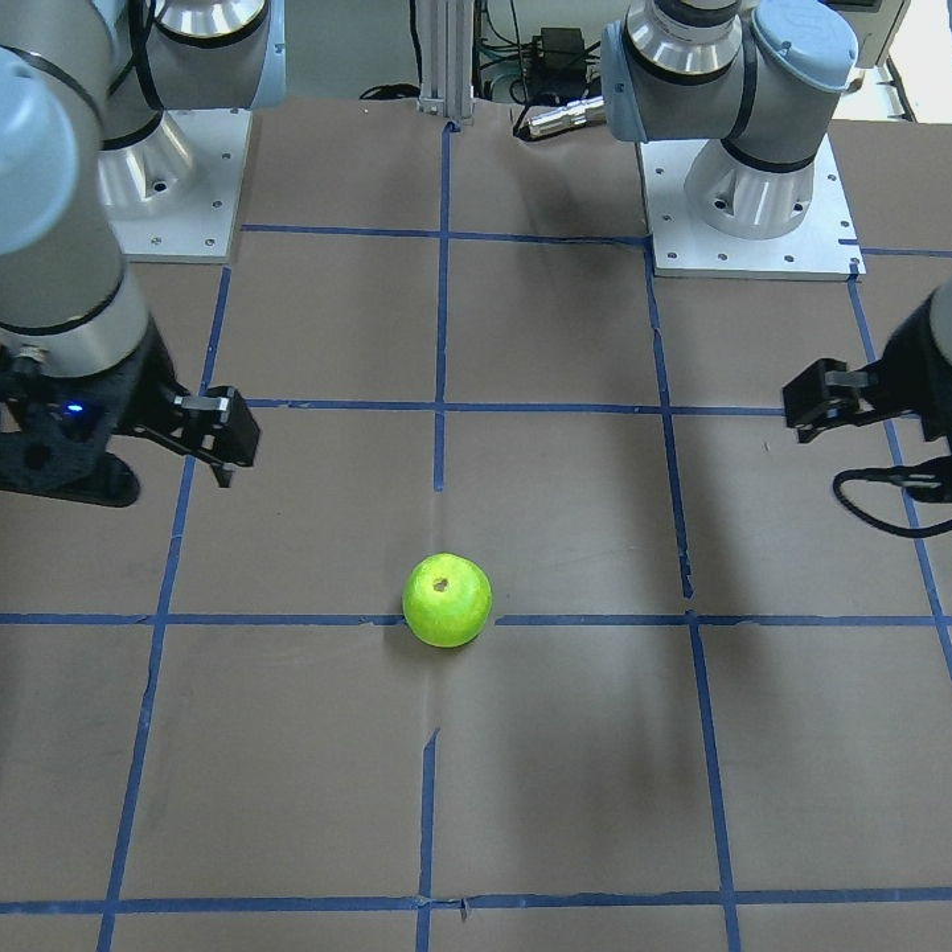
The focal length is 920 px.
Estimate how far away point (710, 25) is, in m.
0.854
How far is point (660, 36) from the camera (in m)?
0.874
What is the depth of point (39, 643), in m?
0.826
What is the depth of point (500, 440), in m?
0.951
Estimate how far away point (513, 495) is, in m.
0.923
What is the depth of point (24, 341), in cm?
46.0
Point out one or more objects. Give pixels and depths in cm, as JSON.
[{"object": "green apple", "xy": [447, 599], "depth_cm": 79.1}, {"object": "aluminium frame post", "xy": [446, 25], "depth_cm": 108.8}]
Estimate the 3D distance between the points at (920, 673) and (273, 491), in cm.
63.9
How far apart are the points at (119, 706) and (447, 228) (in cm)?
63.8
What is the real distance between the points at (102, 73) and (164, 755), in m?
0.553
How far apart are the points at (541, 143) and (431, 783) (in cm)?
78.9
